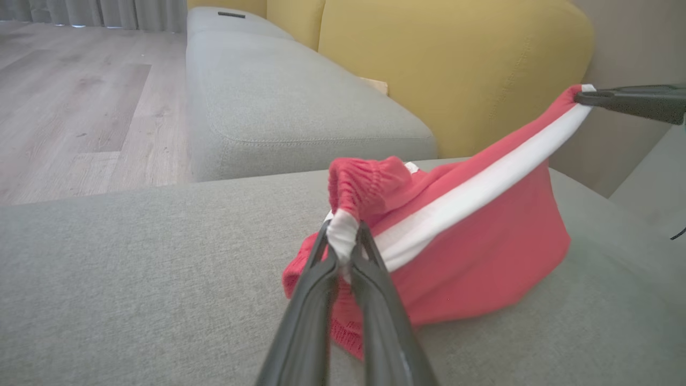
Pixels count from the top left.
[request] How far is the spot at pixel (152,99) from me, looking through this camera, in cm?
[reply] 127.7 cm
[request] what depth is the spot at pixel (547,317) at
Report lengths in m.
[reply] 0.209 m
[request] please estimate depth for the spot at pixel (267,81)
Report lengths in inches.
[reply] 24.8 in
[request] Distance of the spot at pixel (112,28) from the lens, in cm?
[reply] 239.6 cm
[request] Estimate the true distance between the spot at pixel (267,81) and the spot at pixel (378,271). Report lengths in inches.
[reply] 26.1 in
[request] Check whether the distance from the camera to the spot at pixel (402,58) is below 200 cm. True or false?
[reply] true
